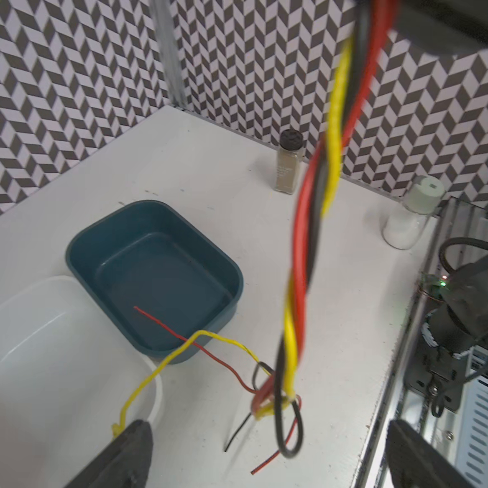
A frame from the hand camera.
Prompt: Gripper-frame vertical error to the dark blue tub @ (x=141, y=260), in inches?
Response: down 4.3 inches

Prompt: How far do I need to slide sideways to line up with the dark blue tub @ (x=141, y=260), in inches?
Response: left 8.0 inches

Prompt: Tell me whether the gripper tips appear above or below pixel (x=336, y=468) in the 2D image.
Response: above

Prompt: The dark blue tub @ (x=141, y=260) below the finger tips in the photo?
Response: no

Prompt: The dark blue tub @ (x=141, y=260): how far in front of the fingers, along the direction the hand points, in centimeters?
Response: 38.2 centimeters

